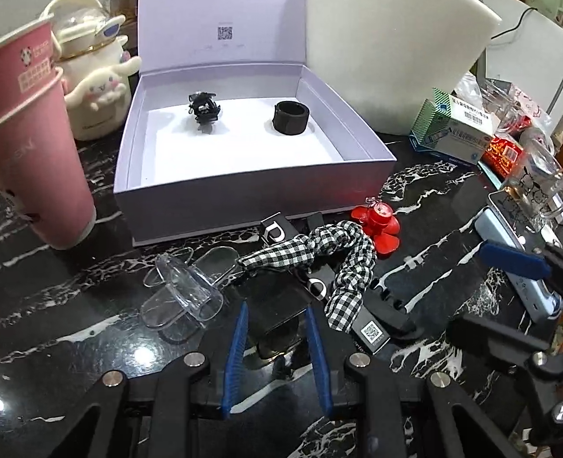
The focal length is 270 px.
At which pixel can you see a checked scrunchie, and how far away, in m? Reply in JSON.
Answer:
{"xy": [320, 250], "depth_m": 0.163}

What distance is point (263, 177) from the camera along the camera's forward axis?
0.605ft

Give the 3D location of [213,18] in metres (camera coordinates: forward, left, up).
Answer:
(0.261, 0.084, 0.269)

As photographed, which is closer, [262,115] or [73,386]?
[73,386]

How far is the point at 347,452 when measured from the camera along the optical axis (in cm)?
12.5

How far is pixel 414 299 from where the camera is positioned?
200 mm

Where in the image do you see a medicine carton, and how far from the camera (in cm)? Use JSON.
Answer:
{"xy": [453, 129], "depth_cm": 30.1}

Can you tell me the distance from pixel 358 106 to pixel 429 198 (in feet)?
0.499

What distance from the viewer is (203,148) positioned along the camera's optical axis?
0.272m

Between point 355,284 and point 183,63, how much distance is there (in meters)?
0.320

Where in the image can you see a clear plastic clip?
(183, 297)

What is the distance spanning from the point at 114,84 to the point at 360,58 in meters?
0.291

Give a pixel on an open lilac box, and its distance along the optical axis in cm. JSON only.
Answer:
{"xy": [196, 191], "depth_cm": 17.4}

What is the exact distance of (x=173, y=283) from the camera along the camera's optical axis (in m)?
0.162

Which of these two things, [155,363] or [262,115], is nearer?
[155,363]

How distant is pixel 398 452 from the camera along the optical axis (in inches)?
1.61

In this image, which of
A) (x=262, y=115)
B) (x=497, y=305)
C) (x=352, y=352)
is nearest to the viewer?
(x=352, y=352)

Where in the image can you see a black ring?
(291, 116)

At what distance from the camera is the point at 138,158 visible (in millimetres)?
233

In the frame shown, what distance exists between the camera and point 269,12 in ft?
0.912

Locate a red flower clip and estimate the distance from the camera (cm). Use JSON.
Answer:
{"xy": [377, 226], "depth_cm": 21.9}

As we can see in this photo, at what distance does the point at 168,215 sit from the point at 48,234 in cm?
10.6

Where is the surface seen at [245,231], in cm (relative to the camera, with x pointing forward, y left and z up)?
(21.8, 2.9, -0.2)
